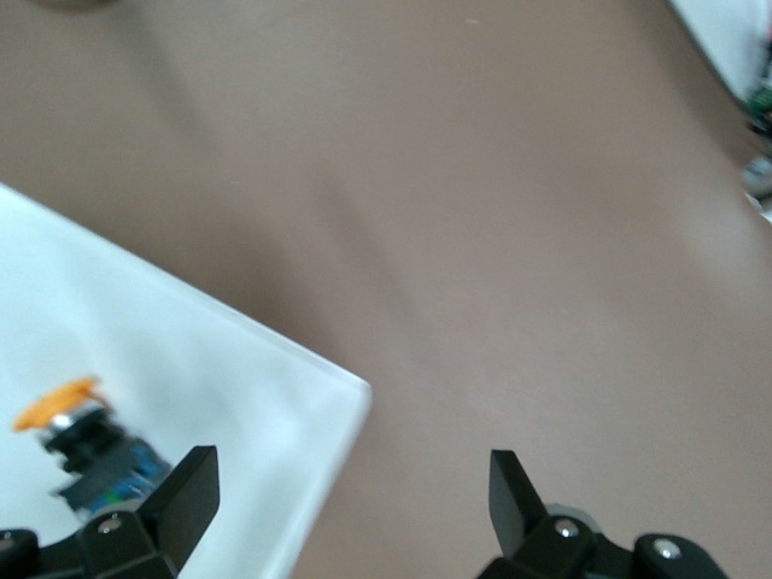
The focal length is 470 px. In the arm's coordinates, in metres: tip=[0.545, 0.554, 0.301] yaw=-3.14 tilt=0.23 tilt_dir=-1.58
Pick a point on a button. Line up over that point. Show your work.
Button: pixel (75, 437)
Going straight down, the gripper lands at: (375, 387)
Gap right in the image ~ -0.142 m
Gap up in the image ~ -0.002 m
Image right, in the arm's axes = (cos(yaw), sin(yaw)) = (cos(-3.14), sin(-3.14)) = (-1.000, -0.002)
Image up, in the arm's axes = (-sin(yaw), cos(yaw)) = (0.002, -1.000)
Move = gap right * image right + gap up * image up = -0.142 * (-1.000, -0.002) + (-0.002) * (0.002, -1.000) = (0.142, 0.002) m
New position = tip + move = (0.545, 0.554) + (0.142, 0.002) = (0.687, 0.556) m
Distance to move = sqrt(0.142**2 + 0.002**2) = 0.142 m
Already lined up (within 0.02 m)? 0.142 >= 0.02, so no
